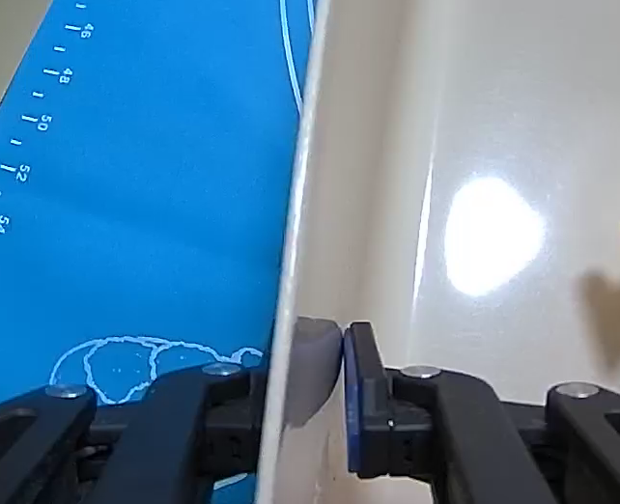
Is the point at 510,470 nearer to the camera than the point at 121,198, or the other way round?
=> point at 510,470
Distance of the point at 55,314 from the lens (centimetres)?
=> 22
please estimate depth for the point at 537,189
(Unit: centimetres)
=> 22
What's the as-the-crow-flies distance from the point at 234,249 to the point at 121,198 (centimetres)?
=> 4
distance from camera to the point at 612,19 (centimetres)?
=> 24
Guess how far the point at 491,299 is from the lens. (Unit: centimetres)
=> 21
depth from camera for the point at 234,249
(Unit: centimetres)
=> 22
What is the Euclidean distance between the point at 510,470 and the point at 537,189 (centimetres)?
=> 16
